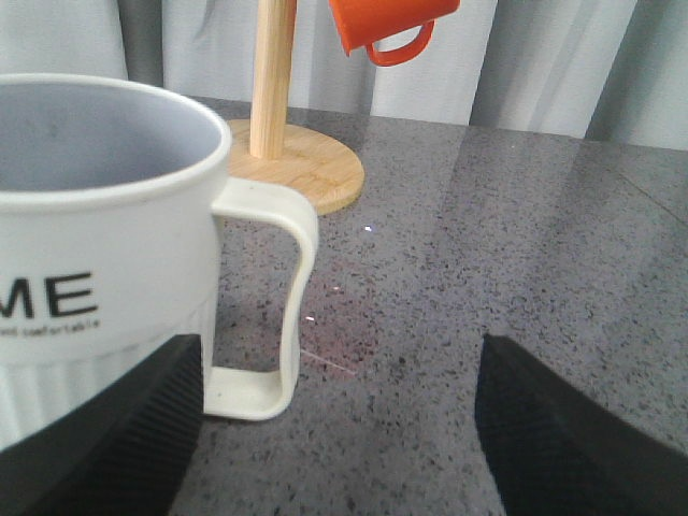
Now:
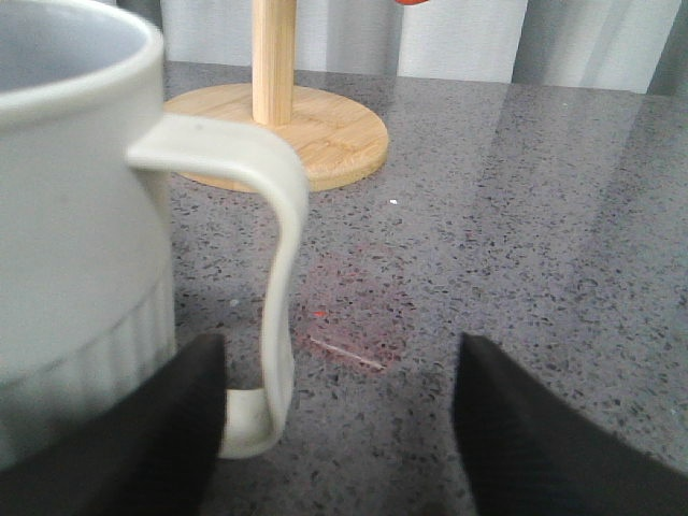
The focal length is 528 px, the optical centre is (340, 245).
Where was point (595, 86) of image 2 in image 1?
[540, 130]
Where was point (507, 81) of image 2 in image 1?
[466, 123]
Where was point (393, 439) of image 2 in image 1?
[368, 410]
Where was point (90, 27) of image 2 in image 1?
[172, 113]
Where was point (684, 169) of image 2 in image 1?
[606, 207]
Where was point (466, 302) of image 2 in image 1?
[424, 312]
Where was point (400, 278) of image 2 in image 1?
[373, 292]
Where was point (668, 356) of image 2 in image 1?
[574, 356]
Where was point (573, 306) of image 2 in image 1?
[506, 317]
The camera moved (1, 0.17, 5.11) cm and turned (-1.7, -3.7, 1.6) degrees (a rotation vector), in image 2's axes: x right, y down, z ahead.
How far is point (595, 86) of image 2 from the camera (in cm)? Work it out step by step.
Same point in image 1: (540, 130)
Lens distortion: small
Corrected for the turn = (540, 130) rotated by (1.7, 3.7, -1.6) degrees = (578, 104)
Shift in y = 104 − 86 = 18 px
Pixels from centre = 104 − 245 = -141 px
Depth = (focal length × move down − pixels from centre × move ahead) / shift = (528 × 0.17 − (-141) × 5.11) / 18 = (89.76 − (-720.51)) / 18 = 810.27 / 18 = 45.0 cm
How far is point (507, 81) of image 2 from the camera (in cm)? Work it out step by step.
Same point in image 1: (466, 123)
Lens distortion: small
Corrected for the turn = (466, 123) rotated by (1.7, 3.7, -1.6) degrees = (500, 100)
Shift in y = 100 − 81 = 19 px
Pixels from centre = 100 − 245 = -145 px
Depth = (focal length × move down − pixels from centre × move ahead) / shift = (528 × 0.17 − (-145) × 5.11) / 19 = (89.76 − (-740.95)) / 19 = 830.71 / 19 = 43.7 cm
